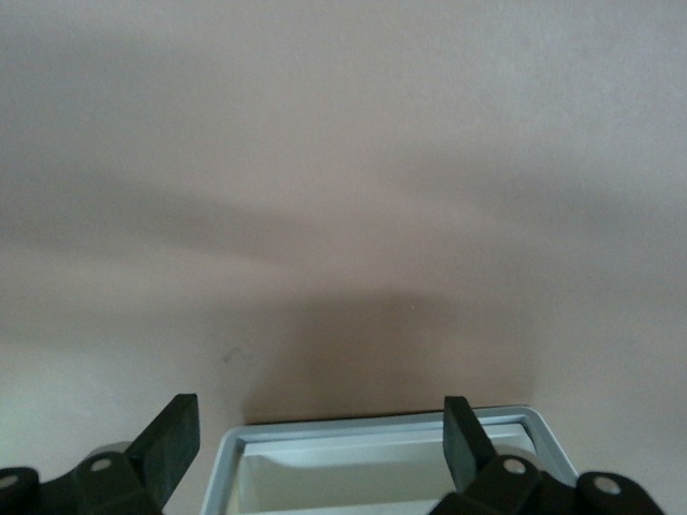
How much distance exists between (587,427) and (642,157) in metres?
0.259

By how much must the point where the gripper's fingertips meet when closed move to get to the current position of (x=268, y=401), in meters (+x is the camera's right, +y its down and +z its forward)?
(-0.060, 0.064, 0.211)

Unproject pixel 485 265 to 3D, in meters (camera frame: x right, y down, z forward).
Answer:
(0.106, 0.003, 0.318)

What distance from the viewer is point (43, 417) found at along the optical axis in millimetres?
380

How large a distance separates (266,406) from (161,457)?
0.266m

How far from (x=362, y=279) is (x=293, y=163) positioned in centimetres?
10.1

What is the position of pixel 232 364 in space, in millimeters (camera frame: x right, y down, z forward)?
(-98, 88, 356)

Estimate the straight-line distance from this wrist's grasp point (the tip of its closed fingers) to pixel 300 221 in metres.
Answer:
0.165

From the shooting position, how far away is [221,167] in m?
0.282

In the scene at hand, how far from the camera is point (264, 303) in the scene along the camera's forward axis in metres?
0.329

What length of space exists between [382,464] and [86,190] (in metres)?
0.328

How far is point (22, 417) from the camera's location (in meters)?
0.379

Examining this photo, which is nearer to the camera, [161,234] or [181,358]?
[161,234]

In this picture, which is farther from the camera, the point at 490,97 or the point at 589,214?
the point at 589,214

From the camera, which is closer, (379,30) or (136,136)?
(379,30)

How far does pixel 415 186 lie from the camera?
290mm

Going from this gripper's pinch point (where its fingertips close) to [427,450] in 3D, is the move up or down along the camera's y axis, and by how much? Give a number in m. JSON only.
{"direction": "down", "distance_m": 0.105}

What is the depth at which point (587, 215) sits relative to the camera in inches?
11.87

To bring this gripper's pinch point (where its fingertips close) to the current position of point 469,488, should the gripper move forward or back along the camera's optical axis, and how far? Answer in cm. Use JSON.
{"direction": "back", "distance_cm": 7.2}

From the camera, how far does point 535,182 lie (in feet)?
0.952

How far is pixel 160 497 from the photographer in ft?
0.397

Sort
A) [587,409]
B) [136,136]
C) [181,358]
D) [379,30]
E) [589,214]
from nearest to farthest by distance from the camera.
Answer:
[379,30], [136,136], [589,214], [181,358], [587,409]

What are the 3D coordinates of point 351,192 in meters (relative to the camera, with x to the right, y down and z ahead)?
(0.003, -0.049, 0.291)

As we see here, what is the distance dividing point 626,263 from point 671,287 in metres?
0.048

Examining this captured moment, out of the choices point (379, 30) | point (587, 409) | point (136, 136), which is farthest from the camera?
point (587, 409)

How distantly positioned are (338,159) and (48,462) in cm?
41.1

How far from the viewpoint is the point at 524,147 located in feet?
0.916
